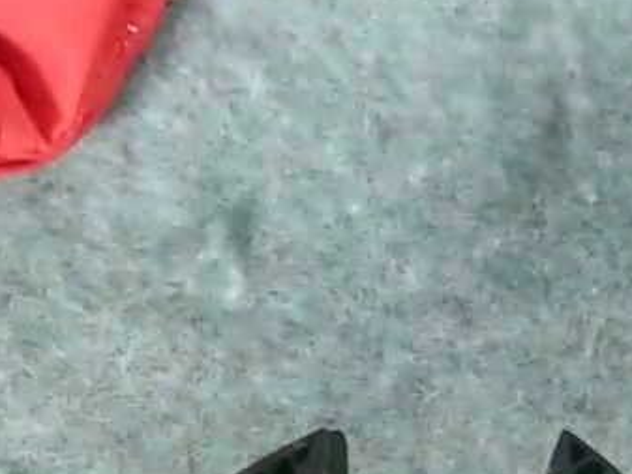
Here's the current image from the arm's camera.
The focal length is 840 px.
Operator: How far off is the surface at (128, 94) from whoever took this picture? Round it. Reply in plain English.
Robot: Its depth is about 17 centimeters.
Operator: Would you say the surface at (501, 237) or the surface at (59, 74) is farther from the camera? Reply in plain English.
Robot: the surface at (501, 237)
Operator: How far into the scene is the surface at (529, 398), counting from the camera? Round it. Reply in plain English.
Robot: Maybe 19 centimeters.
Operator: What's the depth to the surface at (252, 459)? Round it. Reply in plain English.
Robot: Maybe 19 centimeters.
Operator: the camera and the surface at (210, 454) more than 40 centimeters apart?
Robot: no
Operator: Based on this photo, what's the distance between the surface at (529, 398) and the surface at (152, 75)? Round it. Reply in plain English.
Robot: The distance is about 11 centimeters.
